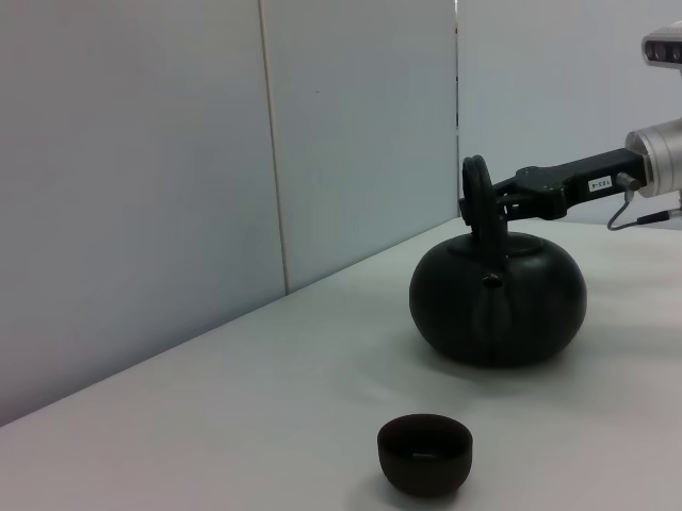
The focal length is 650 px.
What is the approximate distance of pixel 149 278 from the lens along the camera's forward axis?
1.839 feet

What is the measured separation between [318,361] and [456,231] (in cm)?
43.8

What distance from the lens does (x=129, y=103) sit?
20.60 inches

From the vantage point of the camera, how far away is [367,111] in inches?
30.40

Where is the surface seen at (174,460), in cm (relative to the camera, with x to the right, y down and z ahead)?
(-9.9, 12.5, 40.4)

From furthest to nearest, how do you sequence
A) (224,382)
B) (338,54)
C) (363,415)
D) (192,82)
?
(338,54) → (192,82) → (224,382) → (363,415)

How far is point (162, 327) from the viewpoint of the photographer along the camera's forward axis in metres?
0.578

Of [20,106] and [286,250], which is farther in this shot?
[286,250]

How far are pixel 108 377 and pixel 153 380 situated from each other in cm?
5.1

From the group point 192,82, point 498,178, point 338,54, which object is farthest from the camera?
point 498,178

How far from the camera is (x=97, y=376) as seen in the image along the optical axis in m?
0.535

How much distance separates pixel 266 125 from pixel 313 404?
0.305 meters

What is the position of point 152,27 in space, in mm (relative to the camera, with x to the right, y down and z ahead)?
(-147, -188, 532)

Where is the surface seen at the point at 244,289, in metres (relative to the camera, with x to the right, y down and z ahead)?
(-0.090, 0.031, 0.650)

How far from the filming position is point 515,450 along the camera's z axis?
1.262 feet

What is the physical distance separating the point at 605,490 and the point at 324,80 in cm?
50.2

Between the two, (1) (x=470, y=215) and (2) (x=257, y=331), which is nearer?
(1) (x=470, y=215)

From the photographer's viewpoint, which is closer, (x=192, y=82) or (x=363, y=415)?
(x=363, y=415)

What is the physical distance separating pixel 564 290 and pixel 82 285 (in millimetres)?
365

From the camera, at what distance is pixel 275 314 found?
64.1 centimetres

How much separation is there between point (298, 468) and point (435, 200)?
0.604 meters

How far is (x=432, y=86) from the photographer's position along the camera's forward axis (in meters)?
0.880

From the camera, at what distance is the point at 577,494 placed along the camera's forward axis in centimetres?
34.2
